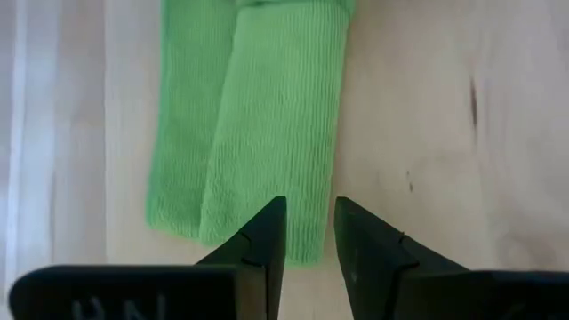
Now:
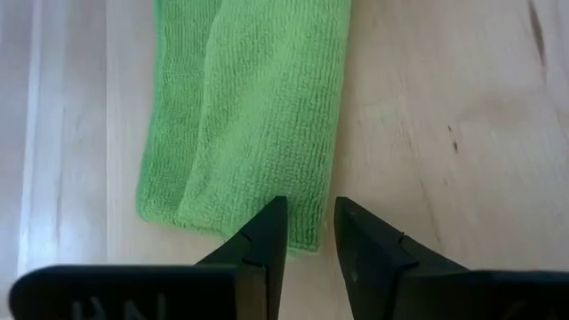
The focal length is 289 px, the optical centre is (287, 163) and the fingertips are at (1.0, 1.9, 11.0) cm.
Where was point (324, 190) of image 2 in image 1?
[322, 210]
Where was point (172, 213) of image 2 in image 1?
[180, 225]
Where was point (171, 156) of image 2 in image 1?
[179, 172]
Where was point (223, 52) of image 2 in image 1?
[240, 95]
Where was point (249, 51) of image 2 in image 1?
[263, 96]
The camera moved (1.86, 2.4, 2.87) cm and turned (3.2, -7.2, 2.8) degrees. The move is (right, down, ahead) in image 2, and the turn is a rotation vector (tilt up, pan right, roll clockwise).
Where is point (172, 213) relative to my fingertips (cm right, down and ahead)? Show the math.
Same point in image 1: (180, 225)
Lens distortion: small
With the camera's turn undone = (180, 225) rotated by (-3.2, 7.2, -2.8) degrees = (222, 244)
Shift in x = 222 - 172 = 50 px
Pixels from centre = 222 - 287 = -65 px
Depth = (focal length * move right - pixels from centre * move ahead) / shift = (289 * 1.86 - (-65) * 2.87) / 50 = (537.54 - (-186.55)) / 50 = 724.09 / 50 = 14.5 cm
Right of the camera = (x - centre x) * depth / focal length = (172 - 287) * 14.5 / 289 = -5.8 cm
Down from the camera = (y - centre y) * depth / focal length = (213 - 163) * 14.5 / 289 = 2.5 cm
Offset = (right, down, depth) - fingertips = (-5.8, 2.5, 14.5) - (1.0, 1.9, 11.0) = (-6.8, 0.6, 3.5) cm
If I closed now, would that point be between the fingertips? no
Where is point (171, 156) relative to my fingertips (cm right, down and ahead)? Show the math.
Same point in image 1: (179, 172)
Lens distortion: small
With the camera's turn undone = (179, 172) rotated by (-3.2, 7.2, -2.8) degrees = (219, 192)
Shift in x = 219 - 171 = 48 px
Pixels from centre = 219 - 287 = -68 px
Depth = (focal length * move right - pixels from centre * move ahead) / shift = (289 * 1.86 - (-68) * 2.87) / 48 = (537.54 - (-195.16)) / 48 = 732.7 / 48 = 15.3 cm
Right of the camera = (x - centre x) * depth / focal length = (171 - 287) * 15.3 / 289 = -6.1 cm
Down from the camera = (y - centre y) * depth / focal length = (156 - 163) * 15.3 / 289 = -0.4 cm
Offset = (right, down, depth) - fingertips = (-6.1, -0.4, 15.3) - (1.0, 1.9, 11.0) = (-7.1, -2.3, 4.3) cm
If I closed now, would that point be between the fingertips? no
